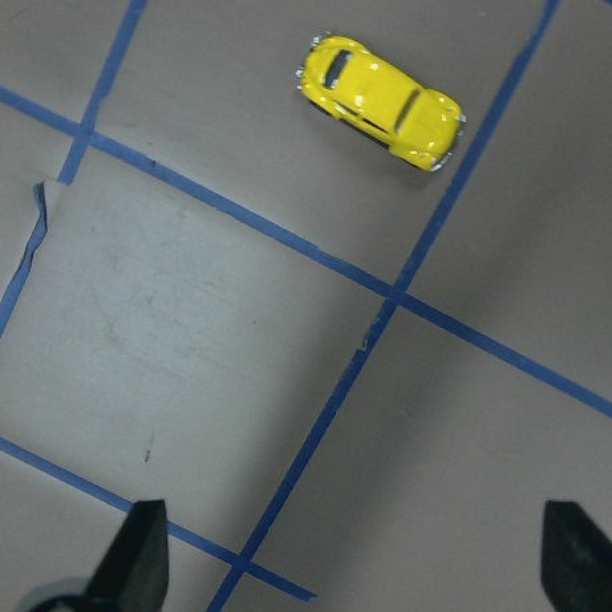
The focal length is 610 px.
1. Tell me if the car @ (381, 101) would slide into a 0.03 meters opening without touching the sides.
no
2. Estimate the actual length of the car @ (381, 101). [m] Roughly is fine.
0.11 meters
